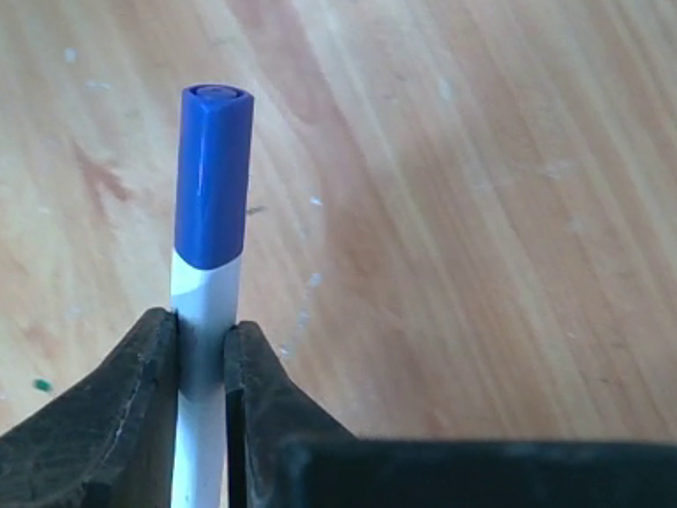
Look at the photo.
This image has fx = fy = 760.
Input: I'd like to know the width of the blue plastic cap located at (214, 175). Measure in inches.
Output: 0.5 in
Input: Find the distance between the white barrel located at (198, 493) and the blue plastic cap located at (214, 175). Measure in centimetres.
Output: 7.1 cm
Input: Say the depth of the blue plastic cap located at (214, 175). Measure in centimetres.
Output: 12.5 cm
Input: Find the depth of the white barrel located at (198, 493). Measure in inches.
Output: 6.2 in
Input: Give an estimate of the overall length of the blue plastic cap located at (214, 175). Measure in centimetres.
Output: 3.2 cm
